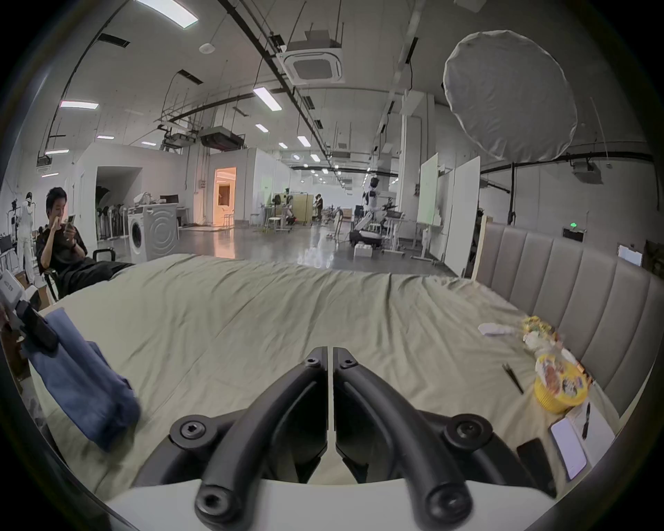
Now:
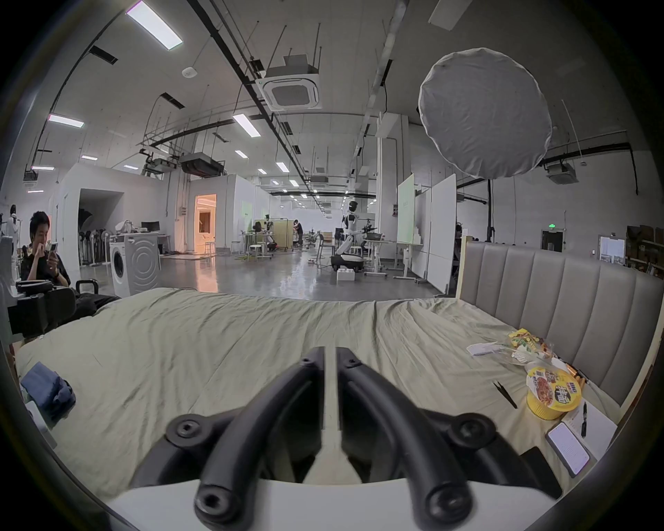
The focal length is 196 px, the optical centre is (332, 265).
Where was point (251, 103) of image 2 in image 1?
[272, 77]
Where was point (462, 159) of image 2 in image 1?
[486, 139]
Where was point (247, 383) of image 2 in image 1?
[255, 339]
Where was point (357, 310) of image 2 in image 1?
[372, 280]
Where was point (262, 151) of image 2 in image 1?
[283, 125]
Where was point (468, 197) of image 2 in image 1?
[491, 184]
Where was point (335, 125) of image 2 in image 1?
[359, 101]
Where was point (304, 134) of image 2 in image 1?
[326, 109]
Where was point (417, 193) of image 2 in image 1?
[440, 174]
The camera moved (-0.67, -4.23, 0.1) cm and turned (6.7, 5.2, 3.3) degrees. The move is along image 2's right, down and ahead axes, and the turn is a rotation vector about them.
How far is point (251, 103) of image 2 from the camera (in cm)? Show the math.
Same point in image 1: (272, 77)
Lens distortion: too large to triangulate
Depth ≈ 373.9 cm
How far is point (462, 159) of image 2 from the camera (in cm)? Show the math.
Same point in image 1: (486, 139)
Lens distortion: too large to triangulate
Depth ≈ 91.5 cm
